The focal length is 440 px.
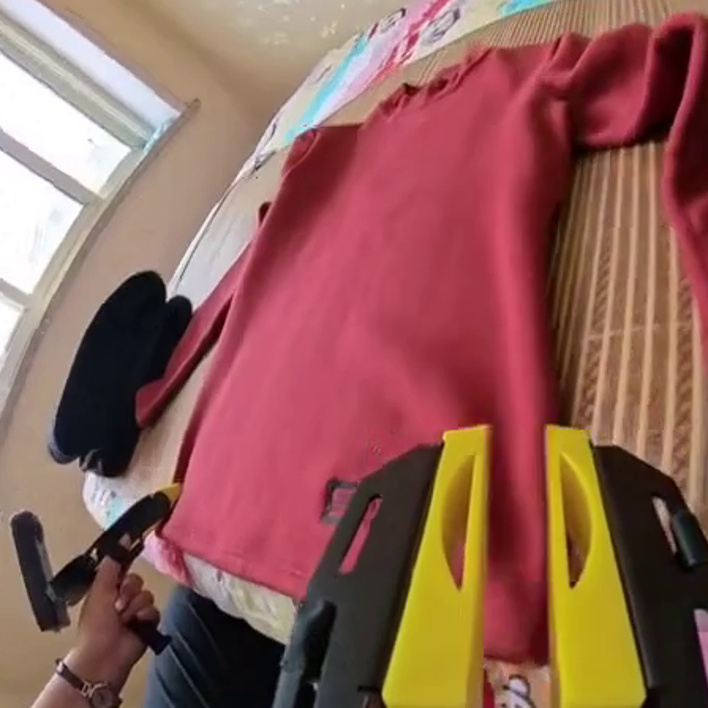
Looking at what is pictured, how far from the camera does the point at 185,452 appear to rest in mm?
631

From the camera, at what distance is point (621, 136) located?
0.34 m

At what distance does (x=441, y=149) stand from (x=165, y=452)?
2.048 feet

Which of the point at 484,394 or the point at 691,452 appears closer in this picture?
the point at 691,452

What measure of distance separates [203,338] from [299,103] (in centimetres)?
114.1

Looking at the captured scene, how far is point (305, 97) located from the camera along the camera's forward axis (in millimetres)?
1546

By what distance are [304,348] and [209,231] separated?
1.02 m

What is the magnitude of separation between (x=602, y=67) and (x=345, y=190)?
1.302 ft

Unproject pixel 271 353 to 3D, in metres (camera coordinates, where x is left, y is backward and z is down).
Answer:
(0.102, -0.556, -0.003)

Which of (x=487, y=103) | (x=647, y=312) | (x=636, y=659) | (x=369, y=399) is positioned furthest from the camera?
(x=487, y=103)

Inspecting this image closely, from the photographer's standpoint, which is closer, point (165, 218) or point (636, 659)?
point (636, 659)

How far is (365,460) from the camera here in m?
0.33

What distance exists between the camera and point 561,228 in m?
0.35

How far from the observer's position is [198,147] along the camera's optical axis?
201.6 centimetres

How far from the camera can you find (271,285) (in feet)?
2.19

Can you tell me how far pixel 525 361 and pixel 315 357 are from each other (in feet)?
0.80

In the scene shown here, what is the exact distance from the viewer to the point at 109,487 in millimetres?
922

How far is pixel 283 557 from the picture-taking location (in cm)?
34.5

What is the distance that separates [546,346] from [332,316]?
258 millimetres

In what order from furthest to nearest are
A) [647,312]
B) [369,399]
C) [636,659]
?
[369,399]
[647,312]
[636,659]

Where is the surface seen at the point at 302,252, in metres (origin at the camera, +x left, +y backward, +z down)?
(0.078, -0.655, -0.147)

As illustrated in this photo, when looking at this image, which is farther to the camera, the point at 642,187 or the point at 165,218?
the point at 165,218

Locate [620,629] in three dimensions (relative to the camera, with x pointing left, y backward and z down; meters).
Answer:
(-0.040, -0.052, 0.044)
